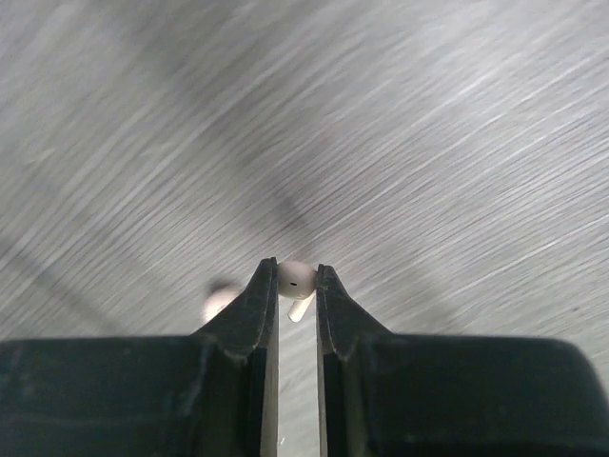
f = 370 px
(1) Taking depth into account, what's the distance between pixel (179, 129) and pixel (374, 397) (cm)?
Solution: 12.8
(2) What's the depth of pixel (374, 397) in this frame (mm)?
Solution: 38
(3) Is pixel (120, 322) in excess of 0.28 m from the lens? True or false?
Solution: False.
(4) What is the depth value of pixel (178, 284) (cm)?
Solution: 17.9
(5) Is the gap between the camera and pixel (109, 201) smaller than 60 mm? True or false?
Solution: False.
